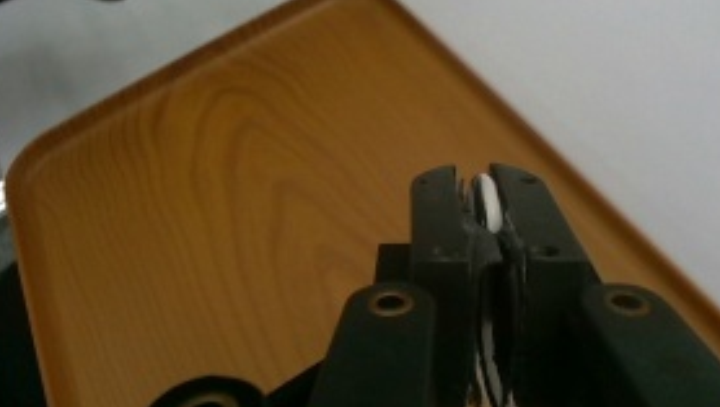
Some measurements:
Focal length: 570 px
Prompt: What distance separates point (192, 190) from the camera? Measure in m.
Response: approx. 0.333 m

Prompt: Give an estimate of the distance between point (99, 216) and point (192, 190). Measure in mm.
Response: approx. 56 mm

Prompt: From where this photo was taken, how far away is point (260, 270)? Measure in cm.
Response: approx. 29.5 cm

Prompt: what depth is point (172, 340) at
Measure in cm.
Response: approx. 28.8 cm

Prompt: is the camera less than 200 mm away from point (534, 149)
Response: no

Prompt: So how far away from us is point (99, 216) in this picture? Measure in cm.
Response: approx. 34.1 cm

